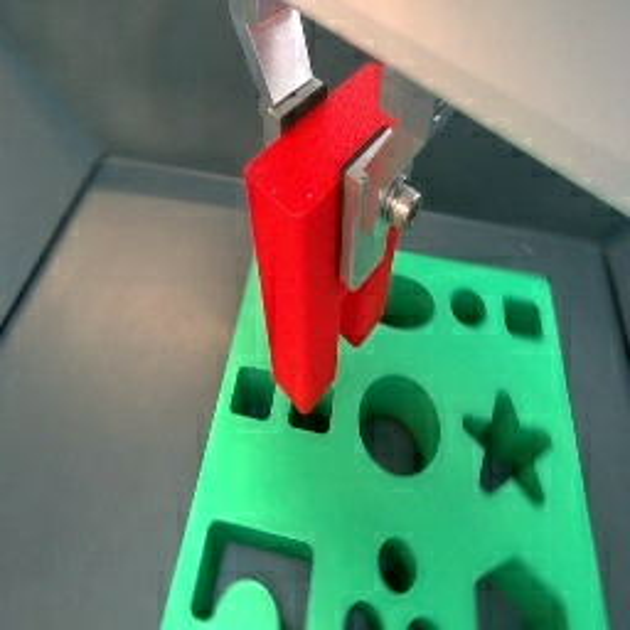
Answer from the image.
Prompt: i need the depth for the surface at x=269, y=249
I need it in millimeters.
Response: 131

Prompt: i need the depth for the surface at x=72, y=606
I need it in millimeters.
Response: 246

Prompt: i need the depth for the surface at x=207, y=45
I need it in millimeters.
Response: 345

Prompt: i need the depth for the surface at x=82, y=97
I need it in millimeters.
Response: 395

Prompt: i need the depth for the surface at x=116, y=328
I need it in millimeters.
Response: 338

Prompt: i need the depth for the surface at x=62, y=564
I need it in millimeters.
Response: 257

